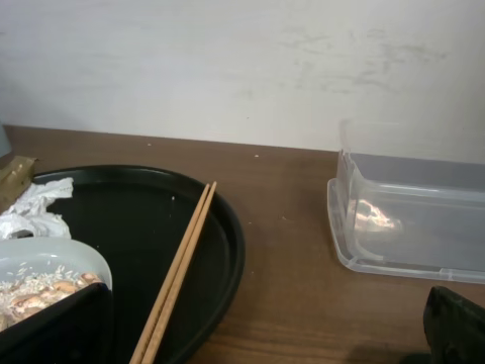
If the wrist rolled 180 degrees so the camera is upside down, would the food at (x=3, y=304) show up to the left or right of the wooden chopstick at (x=144, y=338)?
Answer: right
Panning which way, right or left, would be sensible if you want the food at (x=3, y=304) centred in the shot?
Answer: left
